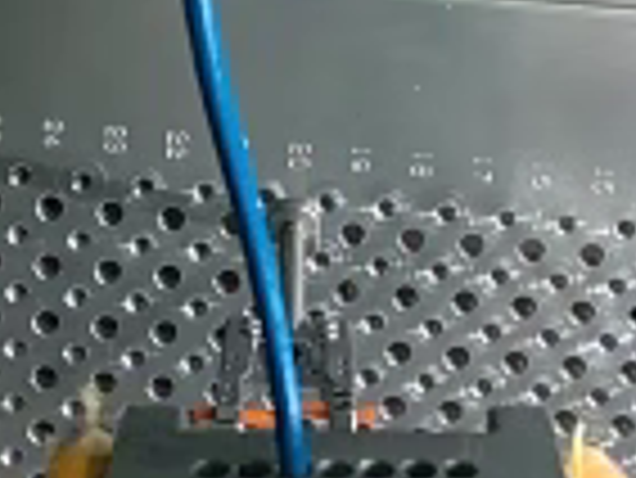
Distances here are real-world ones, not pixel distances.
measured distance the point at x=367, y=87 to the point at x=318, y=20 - 2.7 cm
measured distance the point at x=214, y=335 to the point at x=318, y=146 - 7.4 cm
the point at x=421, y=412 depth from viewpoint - 46.7 cm
